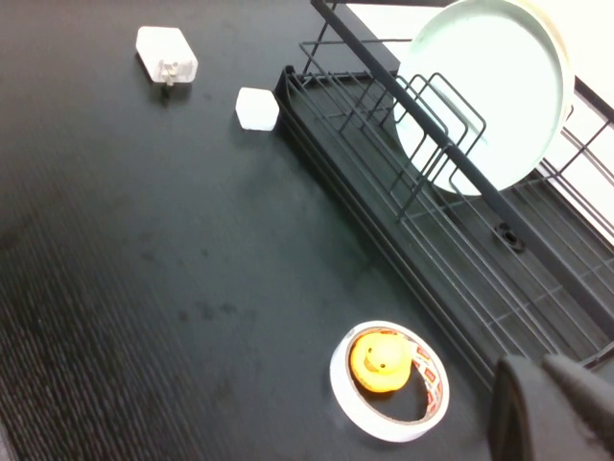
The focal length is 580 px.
Guess how far the rack is from the lens.
1: 1383 mm 2: 912 mm 3: 601 mm
3

Test: the yellow duck width greater than 60 mm?
1: Yes 2: No
2

will need to grip the tape roll, how wide is it
1: 54 mm 2: 32 mm 3: 154 mm 4: 91 mm
4

Which one is closer to the lens, the plate at (493, 64) or the tape roll, in this image?
1: the plate 2: the tape roll
2

